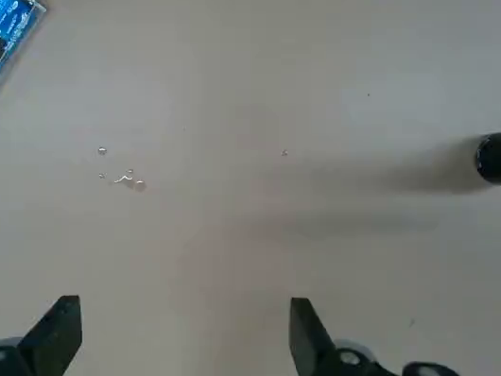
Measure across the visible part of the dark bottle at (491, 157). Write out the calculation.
Physical size ≈ 7.9 cm
Endpoints: (491, 133), (491, 182)
Size in pixels = 182 − 133 = 49 px
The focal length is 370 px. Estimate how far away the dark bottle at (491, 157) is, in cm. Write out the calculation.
Distance = focal length × physical size ÷ size in pixels = 370 × 7.9 ÷ 49 = 59.7 cm
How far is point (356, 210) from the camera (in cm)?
60.8
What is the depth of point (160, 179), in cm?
60.5
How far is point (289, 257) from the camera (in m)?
0.62
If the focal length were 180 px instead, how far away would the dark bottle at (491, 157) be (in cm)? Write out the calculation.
Distance = focal length × physical size ÷ size in pixels = 180 × 7.9 ÷ 49 = 29.0 cm
